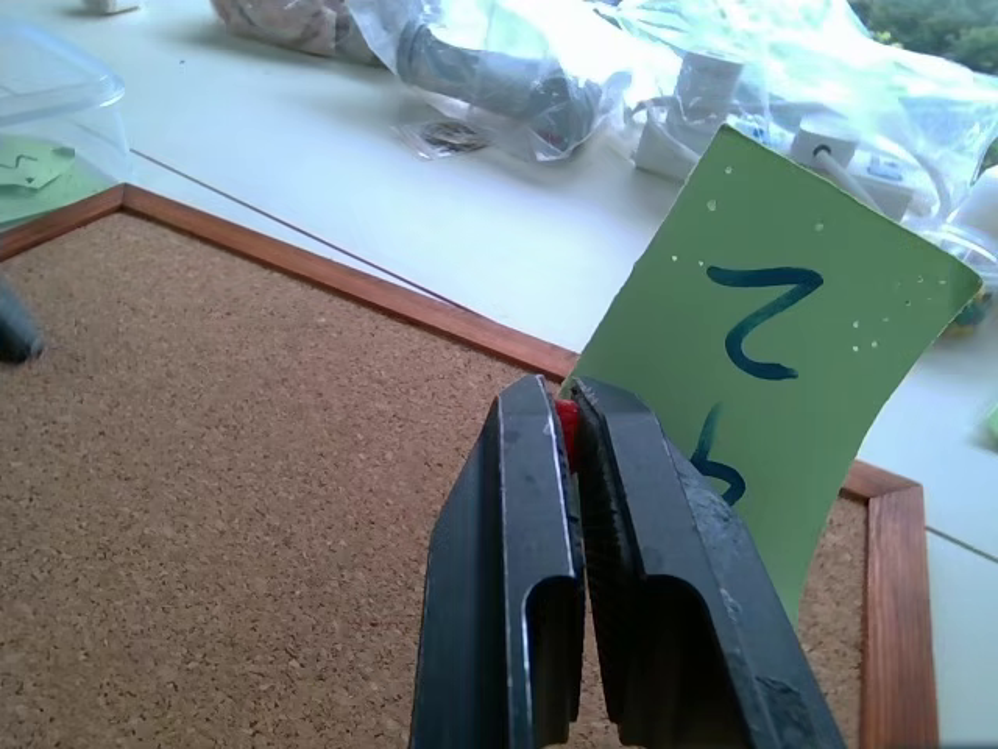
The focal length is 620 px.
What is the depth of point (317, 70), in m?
0.47
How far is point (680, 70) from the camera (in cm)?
32.7
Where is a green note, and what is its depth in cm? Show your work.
Position in the image: (777, 308)
Endpoints: (623, 287), (865, 433)
Size in pixels = √((865 - 623)² + (433 - 287)²) = 283 px
Real size ≈ 4.9 cm
Distance from the camera = focal length · real size / size in pixels = 620 · 4.9 / 283 = 10.7 cm
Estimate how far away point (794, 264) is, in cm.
10.6
